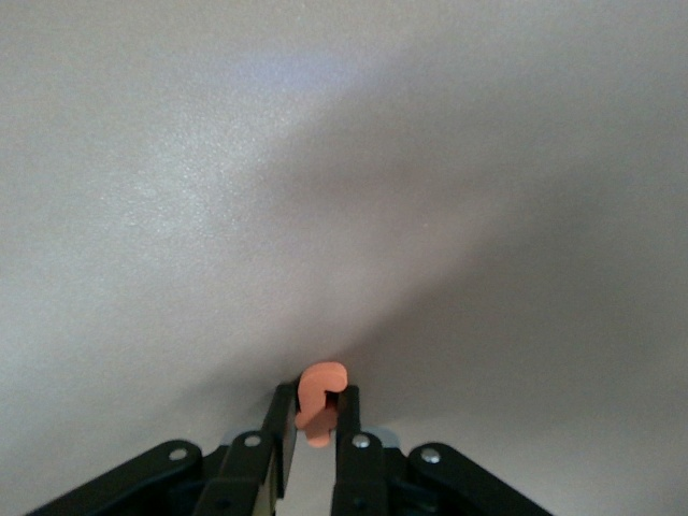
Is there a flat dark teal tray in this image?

no

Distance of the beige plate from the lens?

I can't tell, because I don't see any beige plate.

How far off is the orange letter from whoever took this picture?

15.5 cm

